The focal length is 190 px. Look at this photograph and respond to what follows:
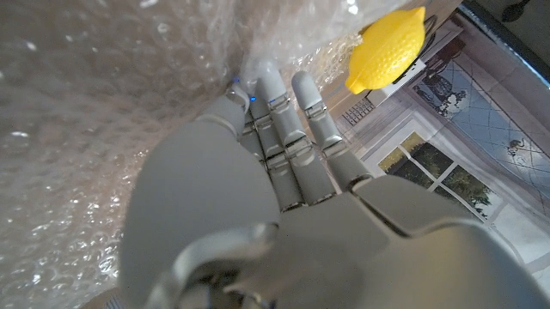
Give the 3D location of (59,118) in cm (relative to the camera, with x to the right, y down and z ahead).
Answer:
(-7.2, -1.3, 6.5)

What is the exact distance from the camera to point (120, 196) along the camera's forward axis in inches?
4.73

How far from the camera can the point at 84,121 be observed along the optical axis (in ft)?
0.234

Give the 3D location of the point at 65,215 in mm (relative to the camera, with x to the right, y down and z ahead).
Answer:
(-111, 28, 104)

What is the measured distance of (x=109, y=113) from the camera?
7.5 cm

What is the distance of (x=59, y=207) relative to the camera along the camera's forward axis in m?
0.096

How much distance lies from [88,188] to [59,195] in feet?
0.034

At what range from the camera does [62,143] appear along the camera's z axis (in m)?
0.072

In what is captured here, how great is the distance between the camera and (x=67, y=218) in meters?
0.106

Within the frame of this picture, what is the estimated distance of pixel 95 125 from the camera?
0.075 metres

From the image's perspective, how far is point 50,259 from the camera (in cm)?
12.7

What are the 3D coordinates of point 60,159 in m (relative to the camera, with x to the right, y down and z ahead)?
(-0.084, 0.000, 0.077)

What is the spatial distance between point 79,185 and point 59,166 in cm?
1.8

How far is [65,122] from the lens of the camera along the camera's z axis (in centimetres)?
6.8
